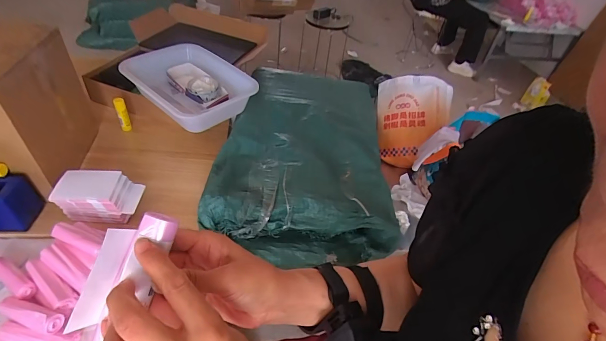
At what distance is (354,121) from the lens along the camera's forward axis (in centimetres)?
103.9

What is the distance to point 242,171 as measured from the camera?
0.813 m

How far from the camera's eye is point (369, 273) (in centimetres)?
38.4

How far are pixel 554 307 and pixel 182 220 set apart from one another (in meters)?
0.712

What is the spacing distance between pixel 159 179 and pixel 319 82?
663 mm

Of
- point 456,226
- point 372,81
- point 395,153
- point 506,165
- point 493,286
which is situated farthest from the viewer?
point 372,81

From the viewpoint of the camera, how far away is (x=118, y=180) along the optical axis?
692 mm

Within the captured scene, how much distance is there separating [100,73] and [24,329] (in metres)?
0.768

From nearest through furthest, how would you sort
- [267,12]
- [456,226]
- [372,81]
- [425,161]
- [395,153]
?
[456,226], [425,161], [395,153], [267,12], [372,81]

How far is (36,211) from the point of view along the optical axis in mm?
670

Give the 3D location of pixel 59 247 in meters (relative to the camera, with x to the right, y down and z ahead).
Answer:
(-0.446, 0.142, 0.579)

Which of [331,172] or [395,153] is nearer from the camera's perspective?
[331,172]

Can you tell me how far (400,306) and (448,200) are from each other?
0.504ft

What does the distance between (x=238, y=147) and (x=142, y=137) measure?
1.003 feet

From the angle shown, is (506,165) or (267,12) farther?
(267,12)

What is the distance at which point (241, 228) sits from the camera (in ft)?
2.322

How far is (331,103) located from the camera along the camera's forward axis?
109.3cm

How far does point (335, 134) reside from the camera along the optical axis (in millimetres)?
935

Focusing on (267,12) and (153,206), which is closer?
(153,206)

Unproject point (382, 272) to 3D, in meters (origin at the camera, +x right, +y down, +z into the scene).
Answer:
(0.099, 0.127, 0.394)

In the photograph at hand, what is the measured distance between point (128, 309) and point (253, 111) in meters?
0.804

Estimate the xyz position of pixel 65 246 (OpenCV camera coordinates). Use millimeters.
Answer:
(-437, 141, 583)

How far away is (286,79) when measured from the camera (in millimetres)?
1144
